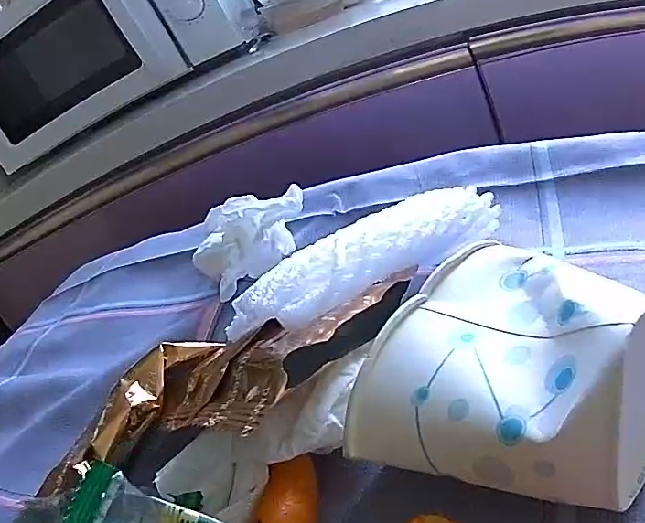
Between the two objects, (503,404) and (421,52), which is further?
(421,52)

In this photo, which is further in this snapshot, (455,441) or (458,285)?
(458,285)

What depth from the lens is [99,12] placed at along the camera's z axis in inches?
28.14

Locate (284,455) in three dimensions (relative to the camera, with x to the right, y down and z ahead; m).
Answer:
(-0.010, 0.055, 0.152)

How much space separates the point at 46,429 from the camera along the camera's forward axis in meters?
0.258

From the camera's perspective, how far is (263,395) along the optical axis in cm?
15.2

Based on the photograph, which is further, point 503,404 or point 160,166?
point 160,166

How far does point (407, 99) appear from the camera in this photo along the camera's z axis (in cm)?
57.9

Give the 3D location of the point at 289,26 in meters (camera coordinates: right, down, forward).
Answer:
(-0.038, -0.382, 0.846)

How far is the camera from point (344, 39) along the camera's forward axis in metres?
0.555

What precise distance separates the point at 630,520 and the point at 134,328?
284 mm

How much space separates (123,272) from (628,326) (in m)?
0.353

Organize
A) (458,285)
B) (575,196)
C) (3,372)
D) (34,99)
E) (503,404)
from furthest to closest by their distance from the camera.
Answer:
(34,99), (3,372), (575,196), (458,285), (503,404)

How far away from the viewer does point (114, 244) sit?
0.671 m

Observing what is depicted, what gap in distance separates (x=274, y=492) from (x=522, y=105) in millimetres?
540

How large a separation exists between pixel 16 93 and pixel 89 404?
728 millimetres

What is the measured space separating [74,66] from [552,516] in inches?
33.26

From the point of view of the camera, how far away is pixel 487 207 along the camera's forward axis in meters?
0.210

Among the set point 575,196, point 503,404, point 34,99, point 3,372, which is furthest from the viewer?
point 34,99

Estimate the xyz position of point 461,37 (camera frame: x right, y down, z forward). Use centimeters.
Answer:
(15.2, -24.7, 55.8)

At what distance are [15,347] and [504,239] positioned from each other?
0.341m

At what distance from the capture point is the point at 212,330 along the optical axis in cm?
28.1

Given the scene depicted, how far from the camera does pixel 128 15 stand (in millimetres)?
705
